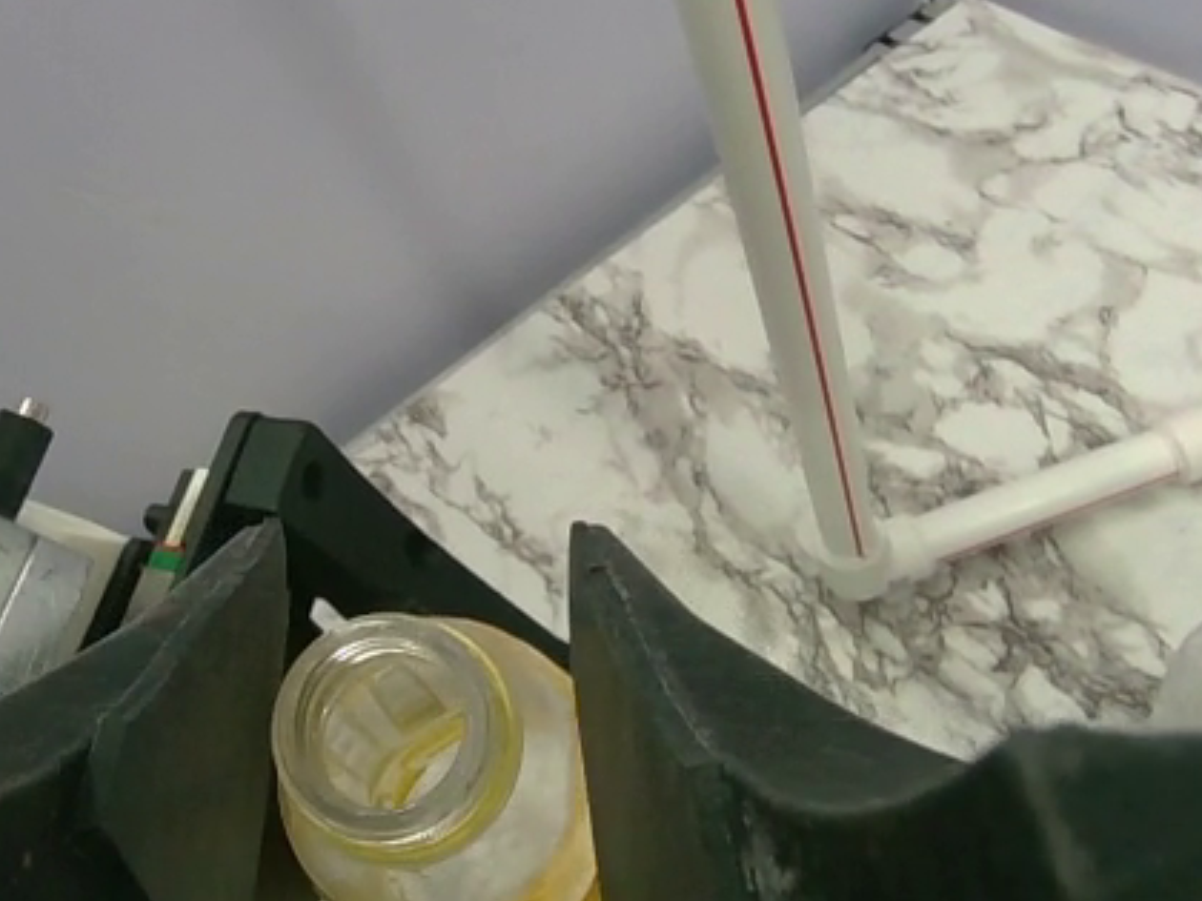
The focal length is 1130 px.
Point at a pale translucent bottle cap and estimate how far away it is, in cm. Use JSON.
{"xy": [399, 736], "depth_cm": 17.2}
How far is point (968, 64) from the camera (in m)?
0.734
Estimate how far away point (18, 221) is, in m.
0.571
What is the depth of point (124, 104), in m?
0.565
